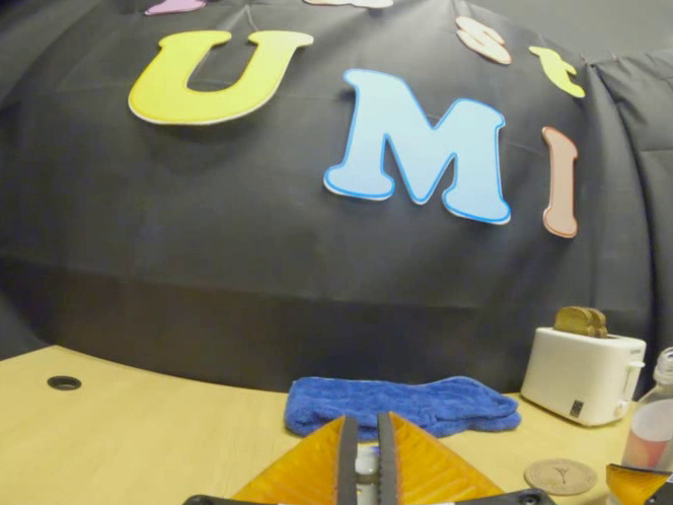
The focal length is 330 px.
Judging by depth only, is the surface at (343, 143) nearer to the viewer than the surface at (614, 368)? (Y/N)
N
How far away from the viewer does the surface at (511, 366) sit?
About 56.4 cm from the camera.
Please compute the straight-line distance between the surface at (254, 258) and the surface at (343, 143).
Straight line: 28.5 cm.
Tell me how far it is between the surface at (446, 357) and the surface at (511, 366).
16.6 cm
